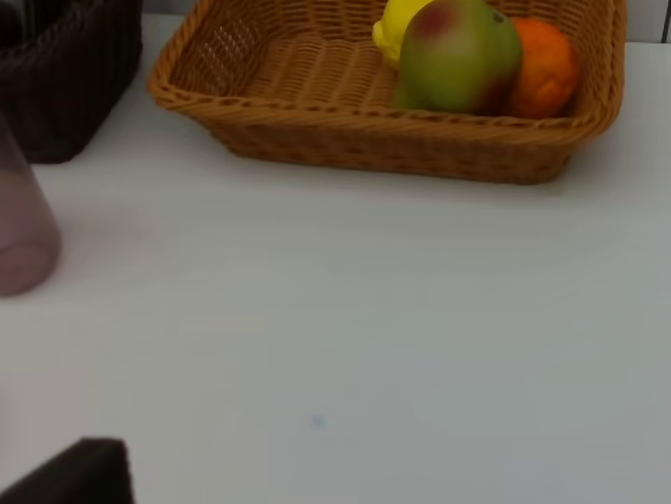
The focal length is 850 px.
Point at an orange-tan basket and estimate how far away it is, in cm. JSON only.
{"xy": [274, 63], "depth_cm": 64.8}
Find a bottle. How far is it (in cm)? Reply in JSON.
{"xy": [28, 229], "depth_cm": 49.6}
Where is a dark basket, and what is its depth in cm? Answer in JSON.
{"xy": [62, 80], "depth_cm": 53.7}
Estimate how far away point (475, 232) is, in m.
0.535
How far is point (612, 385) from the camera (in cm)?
45.6
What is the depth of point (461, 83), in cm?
50.5
